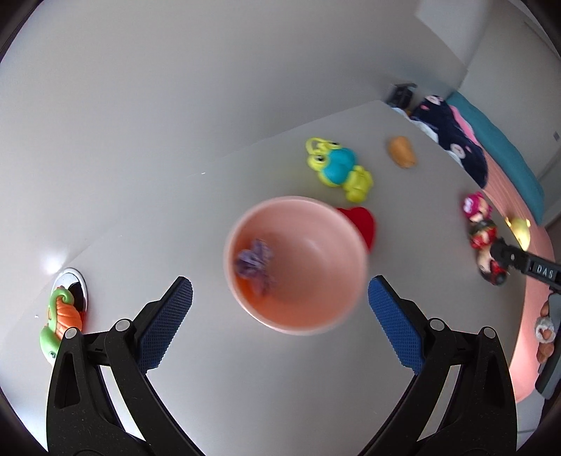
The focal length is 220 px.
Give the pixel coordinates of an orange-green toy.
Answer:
[61,322]

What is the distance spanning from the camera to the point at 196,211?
0.188 metres

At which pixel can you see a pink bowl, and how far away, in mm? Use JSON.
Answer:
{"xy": [315, 253], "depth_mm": 164}

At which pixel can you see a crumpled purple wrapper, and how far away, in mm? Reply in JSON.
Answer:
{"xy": [256, 261], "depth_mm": 141}

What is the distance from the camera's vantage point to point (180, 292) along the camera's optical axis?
0.090 m

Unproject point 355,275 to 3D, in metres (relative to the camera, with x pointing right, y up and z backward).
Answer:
(0.050, -0.035, -0.138)

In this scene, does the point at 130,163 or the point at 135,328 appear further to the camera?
the point at 130,163

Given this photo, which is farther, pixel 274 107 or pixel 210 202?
pixel 274 107

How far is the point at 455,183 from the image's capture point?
0.902 ft

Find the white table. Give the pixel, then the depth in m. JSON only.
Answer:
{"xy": [245, 379], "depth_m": 0.126}

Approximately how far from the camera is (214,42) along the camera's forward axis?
0.116 metres

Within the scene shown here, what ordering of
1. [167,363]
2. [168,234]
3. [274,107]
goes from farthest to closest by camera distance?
[274,107] > [168,234] > [167,363]

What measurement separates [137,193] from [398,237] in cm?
26.2

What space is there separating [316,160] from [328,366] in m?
0.182

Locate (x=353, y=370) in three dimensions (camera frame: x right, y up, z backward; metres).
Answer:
(0.057, -0.116, -0.136)

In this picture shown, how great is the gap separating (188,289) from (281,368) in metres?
0.094

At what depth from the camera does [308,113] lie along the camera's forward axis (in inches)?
10.39

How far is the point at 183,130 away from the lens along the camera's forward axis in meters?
0.162

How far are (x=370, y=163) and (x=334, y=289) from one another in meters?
0.179

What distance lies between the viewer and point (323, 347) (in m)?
0.145

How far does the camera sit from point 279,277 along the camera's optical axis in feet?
0.513
